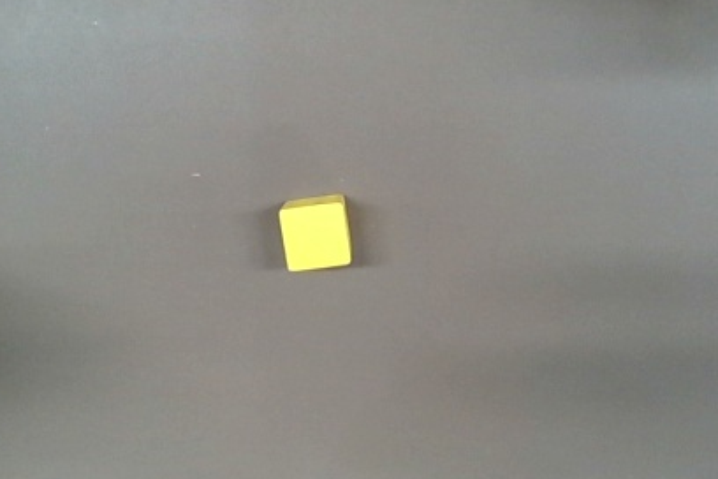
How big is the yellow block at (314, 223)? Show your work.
True size ≈ 5.7 cm
Edge pixels: (311, 197), (320, 269)
Size in pixels = sqrt((320 - 311)^2 + (269 - 197)^2) = 73 px
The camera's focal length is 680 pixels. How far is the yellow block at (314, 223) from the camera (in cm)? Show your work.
Depth = focal length * true size / size in pixels = 680 * 5.7 / 73 = 53.1 cm
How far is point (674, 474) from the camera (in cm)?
60.5
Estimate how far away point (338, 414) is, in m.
0.61
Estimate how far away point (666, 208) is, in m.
0.55
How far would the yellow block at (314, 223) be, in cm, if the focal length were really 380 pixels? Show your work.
Depth = focal length * true size / size in pixels = 380 * 5.7 / 73 = 29.7 cm
